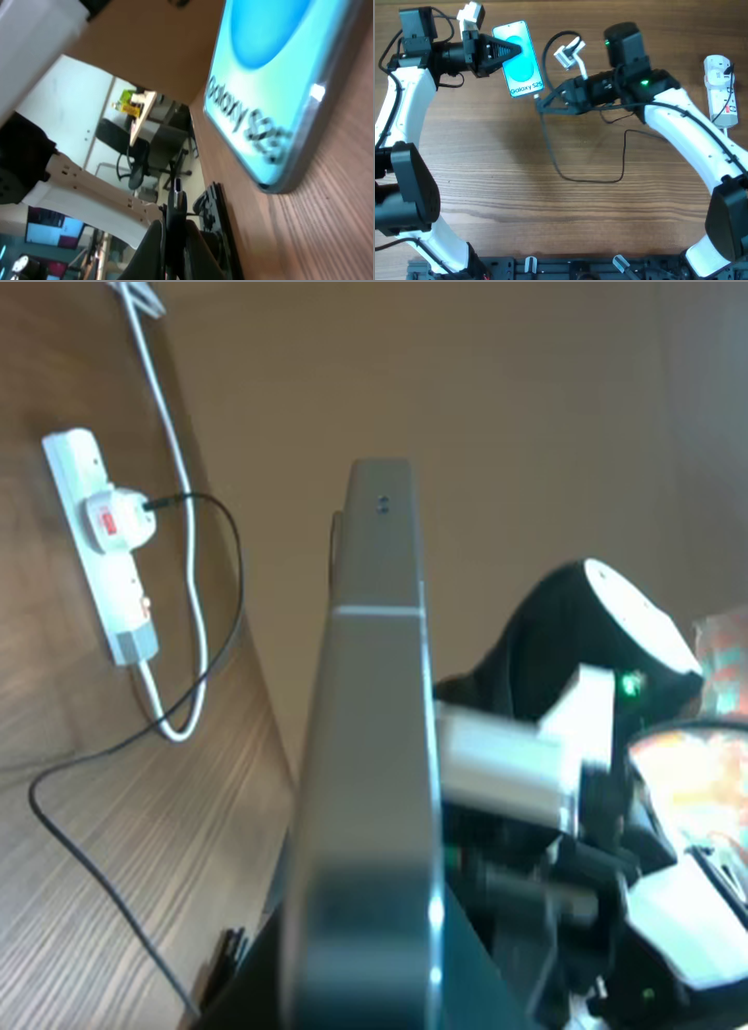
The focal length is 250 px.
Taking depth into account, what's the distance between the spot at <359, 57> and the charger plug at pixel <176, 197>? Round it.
That's roughly 0.37m.
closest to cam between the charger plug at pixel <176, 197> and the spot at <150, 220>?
I'd say the charger plug at pixel <176, 197>.
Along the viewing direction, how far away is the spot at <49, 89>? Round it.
The camera is 2.30m from the spot at <49, 89>.
